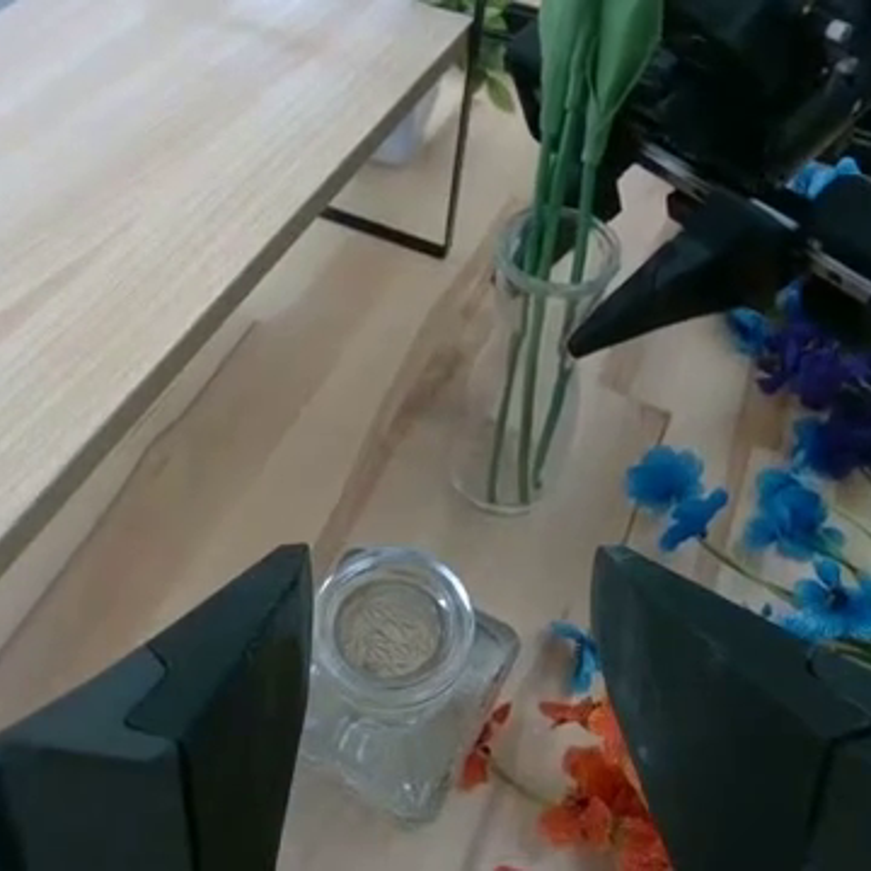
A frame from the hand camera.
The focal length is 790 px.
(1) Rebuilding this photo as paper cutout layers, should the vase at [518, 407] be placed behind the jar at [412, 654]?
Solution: Yes.
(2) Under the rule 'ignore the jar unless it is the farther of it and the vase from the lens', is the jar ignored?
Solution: Yes.
